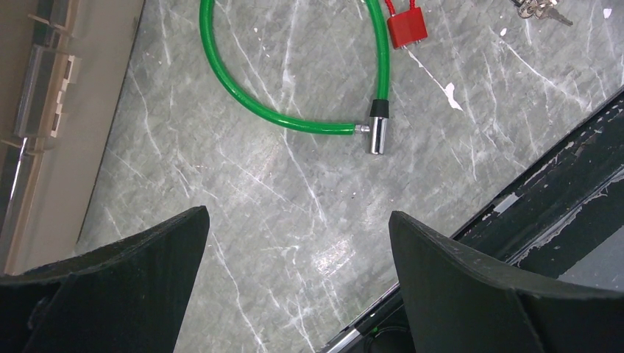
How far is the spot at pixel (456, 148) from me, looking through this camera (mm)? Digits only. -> 358
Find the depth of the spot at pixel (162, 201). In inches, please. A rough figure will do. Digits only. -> 15
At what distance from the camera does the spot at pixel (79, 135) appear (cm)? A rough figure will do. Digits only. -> 30
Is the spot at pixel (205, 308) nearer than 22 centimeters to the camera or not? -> Nope.
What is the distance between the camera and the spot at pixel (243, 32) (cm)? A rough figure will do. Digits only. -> 34
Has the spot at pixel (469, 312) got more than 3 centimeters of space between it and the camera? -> Yep.
